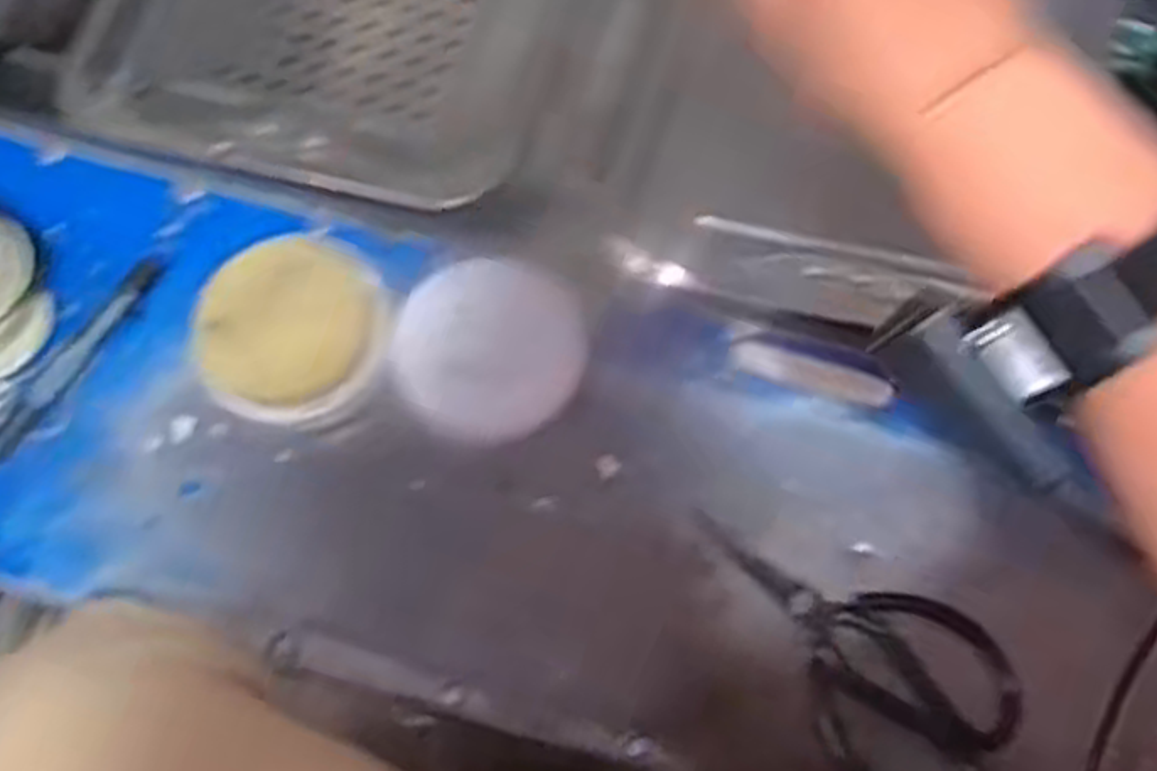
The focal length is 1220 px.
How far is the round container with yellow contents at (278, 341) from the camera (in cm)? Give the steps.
Endpoints: (189, 329), (388, 328)
True span ~ 10.8 cm
Apparent span = sqrt((388 - 189)**2 + (329 - 328)**2) = 199 px
Distance from the camera = focal length * true span / apparent span = 1220 * 10.8 / 199 = 66.2 cm
